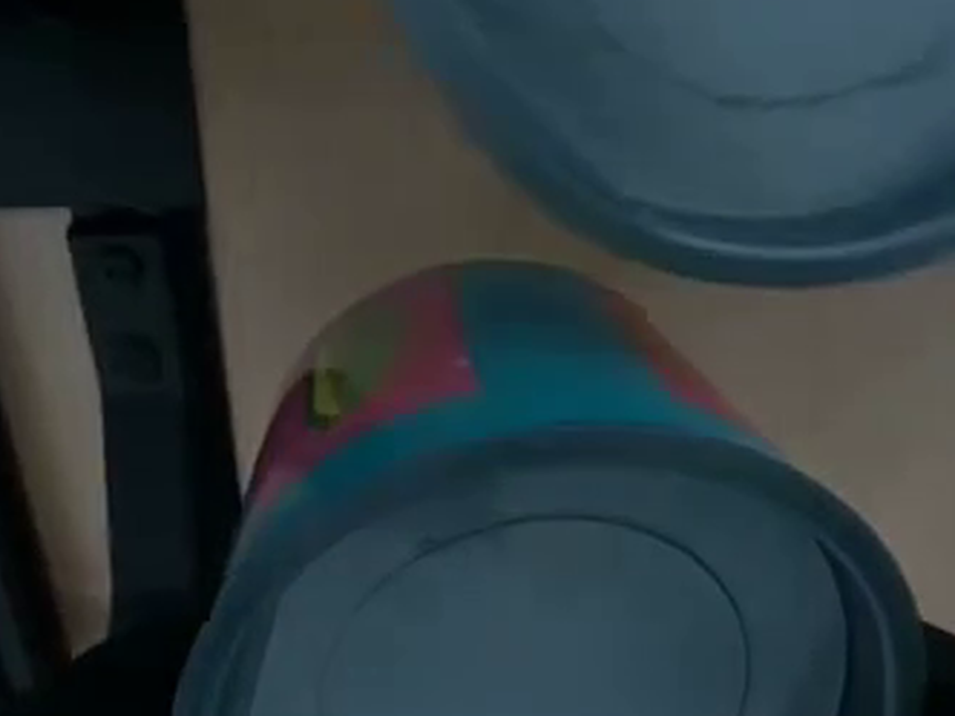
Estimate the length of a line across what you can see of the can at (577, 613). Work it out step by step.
True size: about 5.6 cm
Edges: (214, 613), (916, 613)
Size in the image = 916 - 214 = 702 px
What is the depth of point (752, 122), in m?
0.113
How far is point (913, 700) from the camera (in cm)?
7.8
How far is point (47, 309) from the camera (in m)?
0.210
